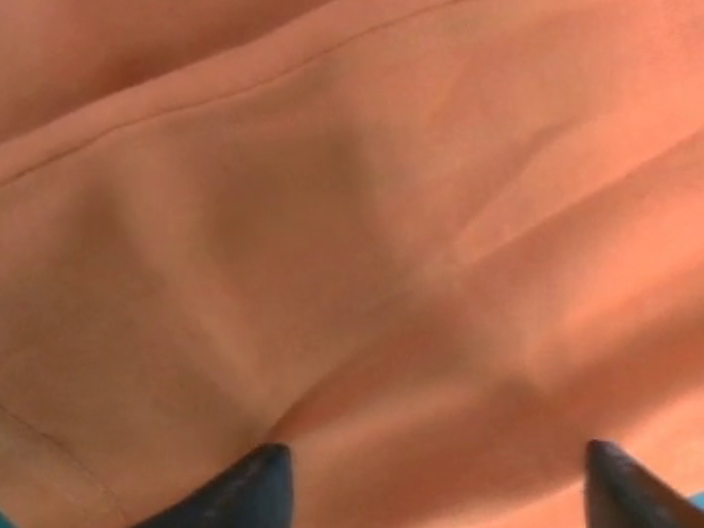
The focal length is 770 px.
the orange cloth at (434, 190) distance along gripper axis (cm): 2.7
